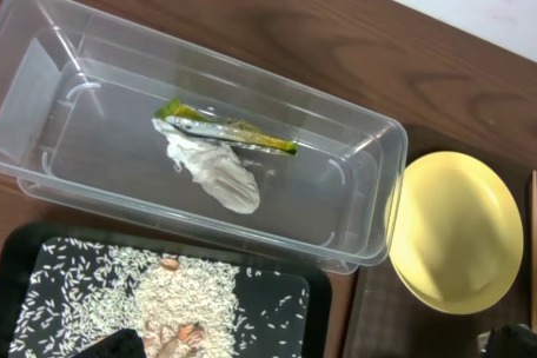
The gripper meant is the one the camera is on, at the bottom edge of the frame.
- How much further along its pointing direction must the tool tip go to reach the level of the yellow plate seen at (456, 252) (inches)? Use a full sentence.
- Measured along the approach axis, the fingertips are short of the yellow plate seen at (456, 252) by 12.3in.
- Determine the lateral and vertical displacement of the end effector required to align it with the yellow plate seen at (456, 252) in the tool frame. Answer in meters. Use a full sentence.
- In the gripper's own frame, pointing the fingers straight at the yellow plate seen at (456, 252) calls for a shift of 0.168m to the right and 0.168m down.
